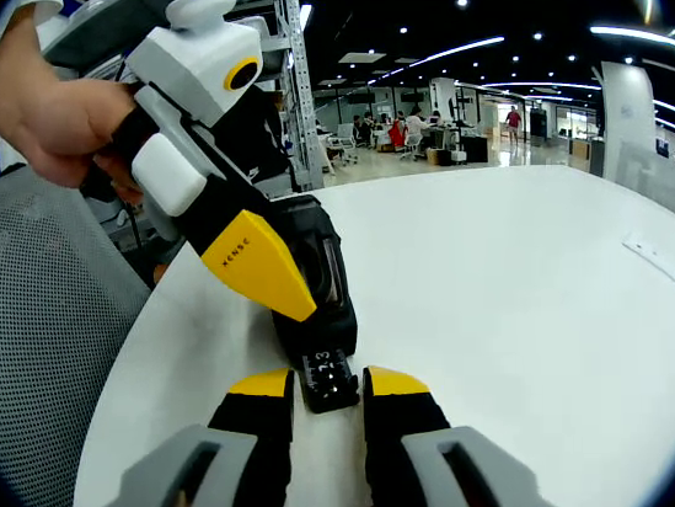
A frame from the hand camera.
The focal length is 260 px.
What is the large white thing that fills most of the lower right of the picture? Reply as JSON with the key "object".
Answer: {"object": "table"}
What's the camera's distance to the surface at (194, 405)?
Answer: roughly 11.6cm
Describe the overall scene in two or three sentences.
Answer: A hand at the left holds a gripper device with a yellow tip over a work surface, while another gripper's two jaws reach in from the bottom around part of a dark object. Behind them is a large, open office with a dark ceiling and bright strip lights. Several people are sitting in the background, and one person in red is standing farther back.
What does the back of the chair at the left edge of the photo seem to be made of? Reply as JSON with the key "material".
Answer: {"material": "mesh fabric"}
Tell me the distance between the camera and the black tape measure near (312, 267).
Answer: roughly 12.6cm
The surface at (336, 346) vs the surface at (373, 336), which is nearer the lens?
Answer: the surface at (336, 346)
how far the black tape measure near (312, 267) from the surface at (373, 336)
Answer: roughly 6.5cm
